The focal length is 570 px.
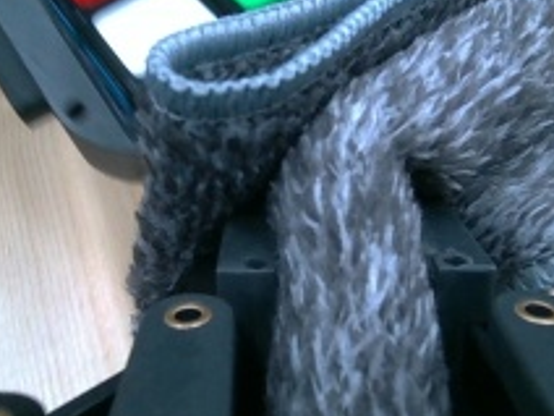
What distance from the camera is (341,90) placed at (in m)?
0.082

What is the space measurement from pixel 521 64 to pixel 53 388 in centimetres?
16.8

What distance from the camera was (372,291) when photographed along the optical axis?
0.227ft

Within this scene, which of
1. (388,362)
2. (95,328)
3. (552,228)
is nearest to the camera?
(388,362)

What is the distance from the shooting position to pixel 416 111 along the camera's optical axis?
79 millimetres

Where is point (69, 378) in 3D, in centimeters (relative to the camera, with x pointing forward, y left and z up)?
(18.7, 6.7, -5.5)

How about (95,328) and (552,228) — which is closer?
(552,228)

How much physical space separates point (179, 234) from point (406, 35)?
0.153 feet

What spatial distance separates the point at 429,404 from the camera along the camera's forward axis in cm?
6.5

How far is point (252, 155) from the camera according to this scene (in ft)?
0.270

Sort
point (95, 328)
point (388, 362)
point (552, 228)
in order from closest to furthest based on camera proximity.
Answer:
point (388, 362) < point (552, 228) < point (95, 328)

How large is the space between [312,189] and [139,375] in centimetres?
3.2

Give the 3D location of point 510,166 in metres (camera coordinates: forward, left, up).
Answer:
(0.090, -0.037, 0.007)

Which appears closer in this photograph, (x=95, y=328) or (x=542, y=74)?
(x=542, y=74)

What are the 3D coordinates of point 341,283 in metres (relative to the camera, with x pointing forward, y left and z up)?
(0.070, -0.008, -0.009)

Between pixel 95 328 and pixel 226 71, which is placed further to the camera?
pixel 95 328

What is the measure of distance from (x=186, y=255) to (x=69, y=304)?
12.6cm

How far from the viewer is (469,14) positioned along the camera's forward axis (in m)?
0.082

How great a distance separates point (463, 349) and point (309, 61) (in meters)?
0.044

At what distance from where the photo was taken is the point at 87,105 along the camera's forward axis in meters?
0.089

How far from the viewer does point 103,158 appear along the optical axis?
7.9 cm

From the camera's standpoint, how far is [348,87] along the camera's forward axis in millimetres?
82
